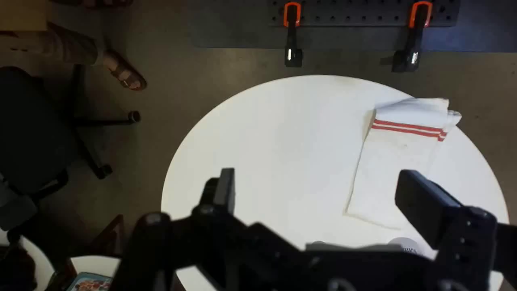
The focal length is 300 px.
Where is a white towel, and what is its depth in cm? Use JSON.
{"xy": [413, 122], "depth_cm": 63.6}
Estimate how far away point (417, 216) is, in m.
0.141
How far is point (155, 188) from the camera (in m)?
1.865
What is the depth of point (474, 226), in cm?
10.6
